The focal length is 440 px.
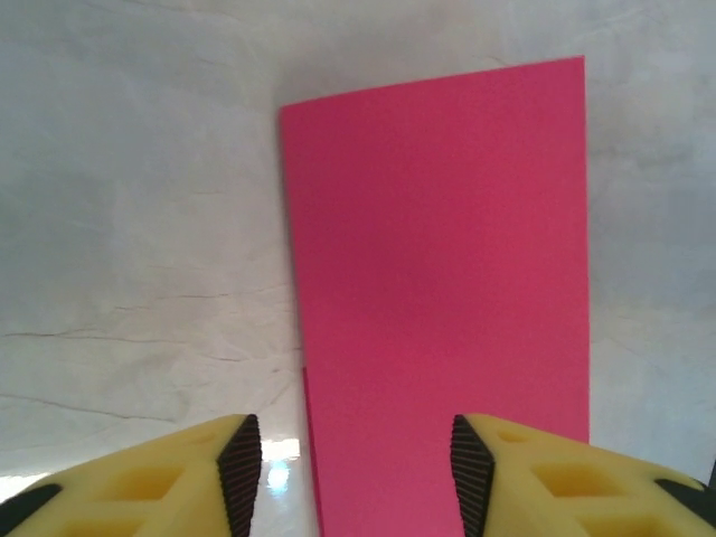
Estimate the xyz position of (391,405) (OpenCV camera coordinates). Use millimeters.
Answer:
(16, 54, 175)

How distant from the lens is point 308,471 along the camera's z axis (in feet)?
0.584

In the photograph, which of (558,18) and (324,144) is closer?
(324,144)

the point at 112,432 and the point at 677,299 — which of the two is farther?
the point at 677,299

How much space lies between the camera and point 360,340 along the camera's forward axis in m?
0.169

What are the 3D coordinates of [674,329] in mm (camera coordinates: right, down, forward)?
(267, 49, 360)

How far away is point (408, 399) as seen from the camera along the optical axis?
176 mm

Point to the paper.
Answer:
(437, 258)

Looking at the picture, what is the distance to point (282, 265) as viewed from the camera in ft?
0.530

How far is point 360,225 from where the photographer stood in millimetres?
160

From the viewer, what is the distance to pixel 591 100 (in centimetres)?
25.8

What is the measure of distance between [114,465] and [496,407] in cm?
14.9

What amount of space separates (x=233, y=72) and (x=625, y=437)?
1.210 ft

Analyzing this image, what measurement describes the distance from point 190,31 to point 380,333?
0.121 metres

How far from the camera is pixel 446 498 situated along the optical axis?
0.186 m

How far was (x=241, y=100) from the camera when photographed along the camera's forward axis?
147mm

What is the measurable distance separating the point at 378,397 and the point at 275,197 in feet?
0.286

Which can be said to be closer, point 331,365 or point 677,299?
point 331,365
